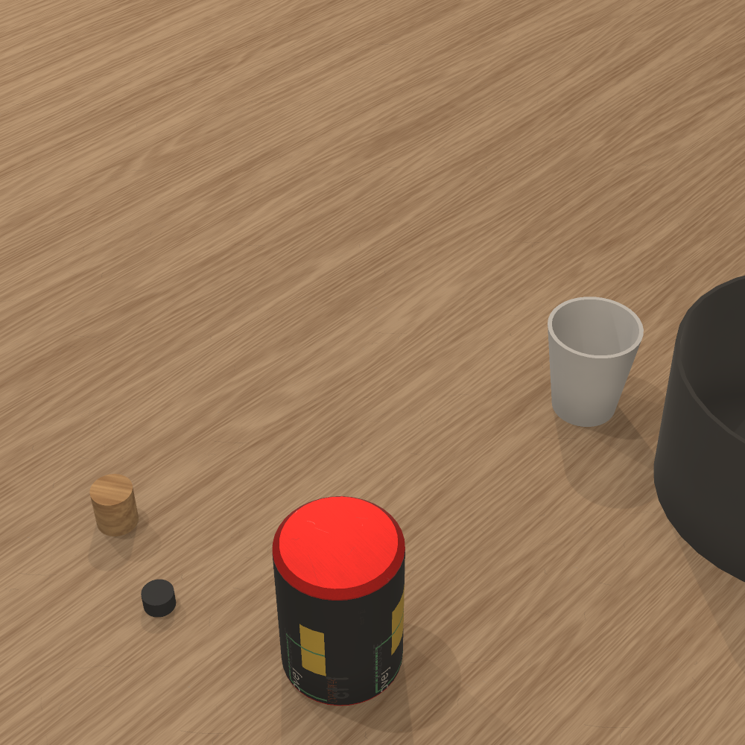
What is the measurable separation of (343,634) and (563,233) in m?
0.513

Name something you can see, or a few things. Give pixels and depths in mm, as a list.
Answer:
- cap [158, 598]: 792 mm
- cup [585, 375]: 878 mm

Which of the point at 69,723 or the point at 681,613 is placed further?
the point at 681,613

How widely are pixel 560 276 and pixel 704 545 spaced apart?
0.996ft

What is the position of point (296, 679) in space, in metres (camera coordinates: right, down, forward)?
(-0.045, 0.181, 0.746)

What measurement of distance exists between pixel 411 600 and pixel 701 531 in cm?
19.4

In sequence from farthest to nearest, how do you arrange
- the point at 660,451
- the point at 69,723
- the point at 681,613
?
the point at 660,451
the point at 681,613
the point at 69,723

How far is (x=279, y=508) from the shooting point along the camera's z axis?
2.834ft

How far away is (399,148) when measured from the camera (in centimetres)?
119.6

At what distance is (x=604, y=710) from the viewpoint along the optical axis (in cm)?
74.7

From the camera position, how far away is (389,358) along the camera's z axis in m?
0.977

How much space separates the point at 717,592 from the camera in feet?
2.658

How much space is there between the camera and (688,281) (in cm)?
104.6

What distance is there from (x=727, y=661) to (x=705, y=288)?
36.7cm

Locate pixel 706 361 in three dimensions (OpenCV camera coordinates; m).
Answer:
(0.238, -0.008, 0.901)

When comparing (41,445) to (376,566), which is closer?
(376,566)

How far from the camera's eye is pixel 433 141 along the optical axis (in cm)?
120.5

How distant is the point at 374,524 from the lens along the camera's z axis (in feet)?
2.326
